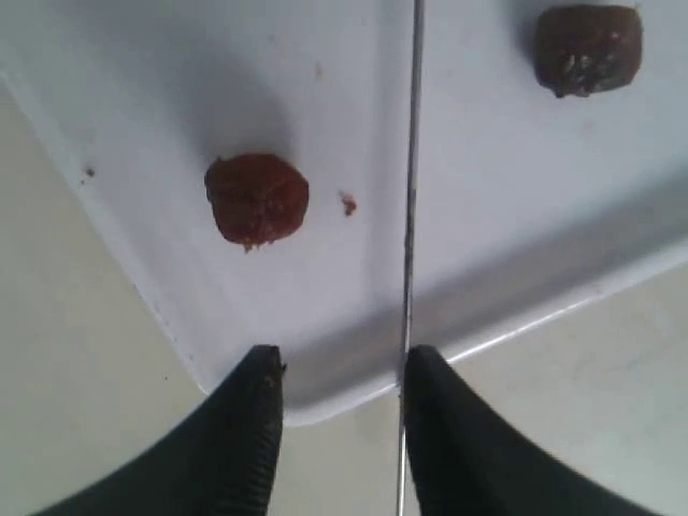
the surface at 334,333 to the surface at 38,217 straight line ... 10 centimeters.
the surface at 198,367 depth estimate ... 16 centimeters.
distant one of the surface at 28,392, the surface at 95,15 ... The surface at 28,392.
